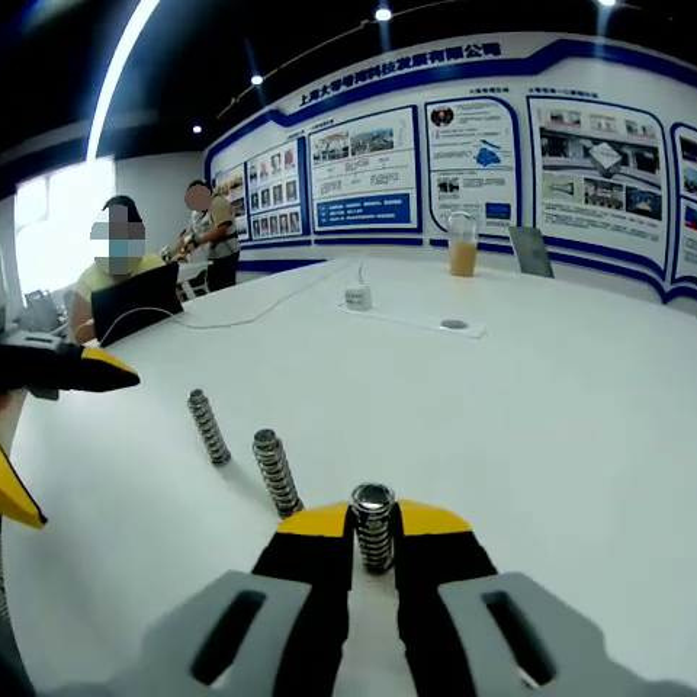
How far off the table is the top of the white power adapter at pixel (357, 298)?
1.4 inches.

